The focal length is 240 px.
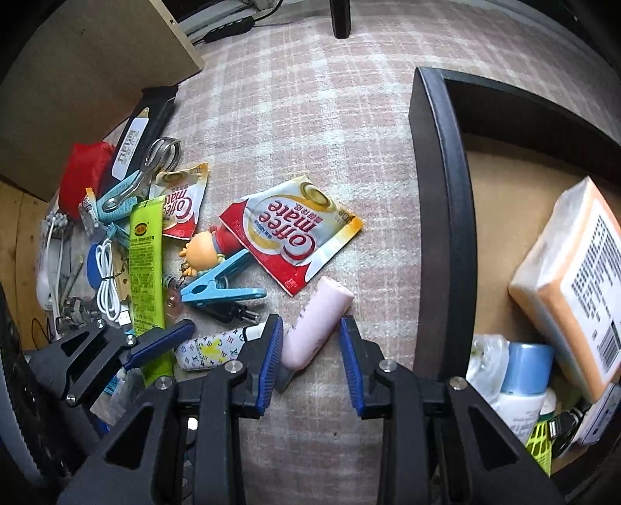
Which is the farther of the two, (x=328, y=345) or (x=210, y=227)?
(x=210, y=227)

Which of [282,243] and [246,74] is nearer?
[282,243]

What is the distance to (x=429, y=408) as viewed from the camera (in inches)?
2.42

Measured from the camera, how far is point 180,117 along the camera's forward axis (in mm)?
170

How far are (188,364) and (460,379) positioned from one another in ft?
0.531

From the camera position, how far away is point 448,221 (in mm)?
79

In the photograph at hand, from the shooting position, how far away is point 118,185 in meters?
0.162

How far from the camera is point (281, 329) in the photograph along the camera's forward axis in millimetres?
116

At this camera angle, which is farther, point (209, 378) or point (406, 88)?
point (406, 88)

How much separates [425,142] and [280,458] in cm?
22.3

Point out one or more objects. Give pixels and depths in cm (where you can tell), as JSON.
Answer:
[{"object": "black container", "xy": [441, 218], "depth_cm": 8.8}, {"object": "blue-capped bottle", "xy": [524, 383]}]

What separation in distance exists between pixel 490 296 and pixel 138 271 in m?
0.235

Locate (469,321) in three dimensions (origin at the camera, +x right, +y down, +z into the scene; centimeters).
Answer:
(5.9, 2.3, 7.3)

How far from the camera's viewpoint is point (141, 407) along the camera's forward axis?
0.159ft

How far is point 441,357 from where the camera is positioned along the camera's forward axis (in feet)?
0.257

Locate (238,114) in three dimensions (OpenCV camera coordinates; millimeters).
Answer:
(-56, -112, 153)

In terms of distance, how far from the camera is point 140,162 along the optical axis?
0.542 ft

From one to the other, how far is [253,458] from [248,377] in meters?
0.136
